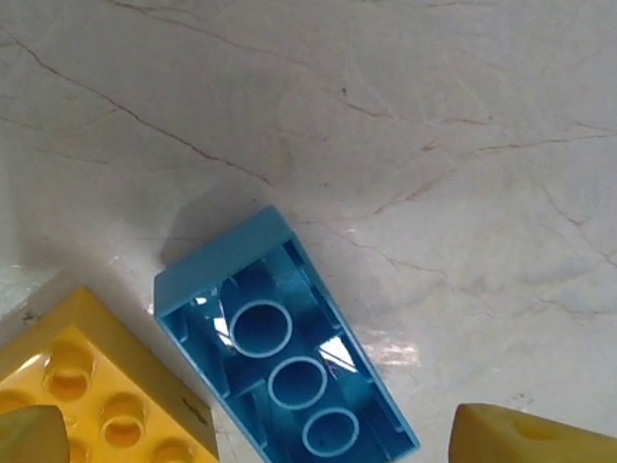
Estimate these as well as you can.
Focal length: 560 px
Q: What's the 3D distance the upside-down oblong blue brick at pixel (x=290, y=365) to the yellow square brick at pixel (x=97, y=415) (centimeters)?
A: 4.2 cm
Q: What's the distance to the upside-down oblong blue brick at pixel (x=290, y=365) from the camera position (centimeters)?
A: 12.2 cm
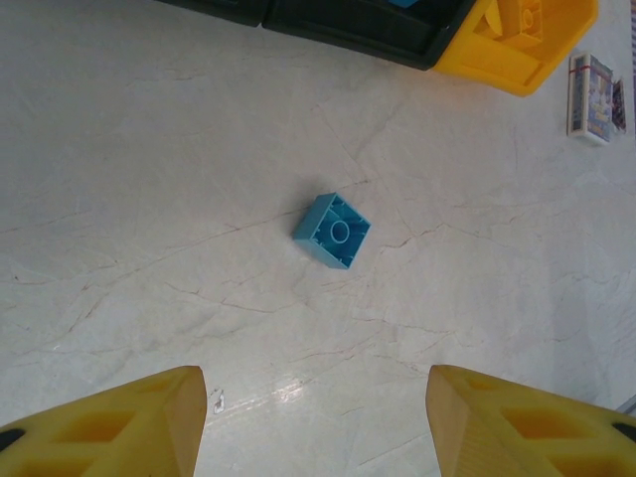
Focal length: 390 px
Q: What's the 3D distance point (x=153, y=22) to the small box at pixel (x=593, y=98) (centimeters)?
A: 43.4 cm
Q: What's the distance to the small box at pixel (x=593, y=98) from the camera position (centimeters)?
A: 40.5 cm
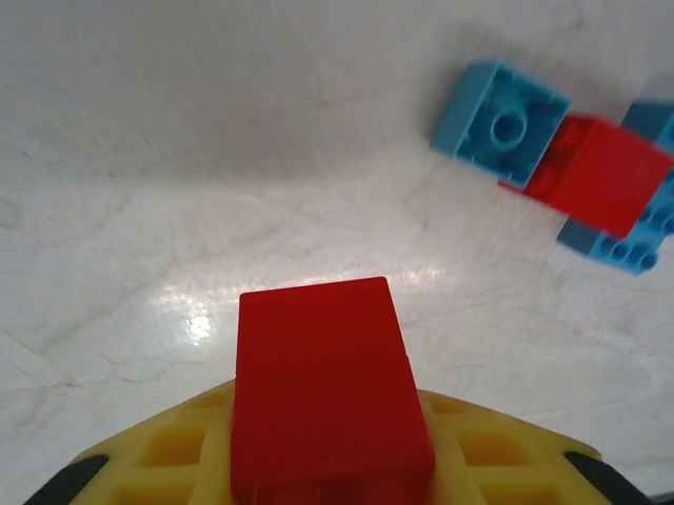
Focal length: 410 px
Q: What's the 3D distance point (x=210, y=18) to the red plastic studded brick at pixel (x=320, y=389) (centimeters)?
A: 11.6 cm
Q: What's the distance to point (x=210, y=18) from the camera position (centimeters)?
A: 12.6 cm
